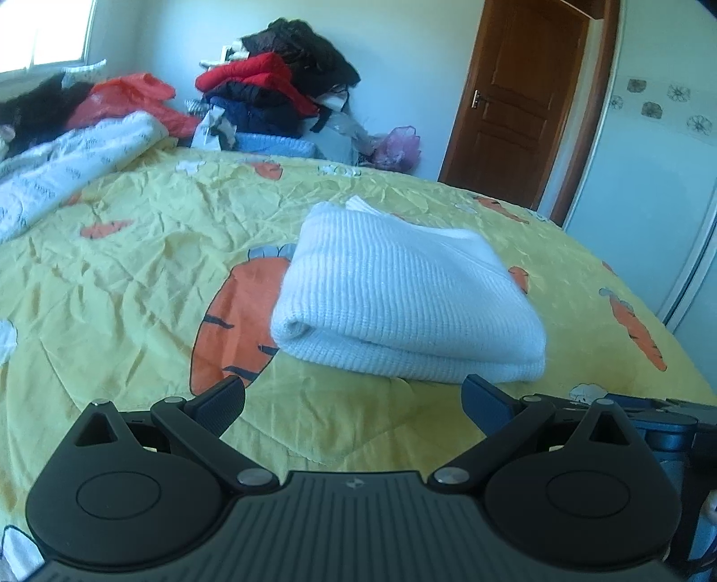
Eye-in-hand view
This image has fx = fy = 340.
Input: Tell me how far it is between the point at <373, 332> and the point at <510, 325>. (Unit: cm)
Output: Around 12.2 cm.
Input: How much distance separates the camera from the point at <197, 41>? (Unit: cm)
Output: Around 188.7 cm.
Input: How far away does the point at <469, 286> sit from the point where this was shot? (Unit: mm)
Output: Around 296 mm.
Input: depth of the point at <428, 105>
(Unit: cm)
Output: Around 225.5 cm.
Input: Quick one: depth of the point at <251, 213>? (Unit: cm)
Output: Around 48.2 cm.
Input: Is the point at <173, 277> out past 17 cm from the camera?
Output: Yes.
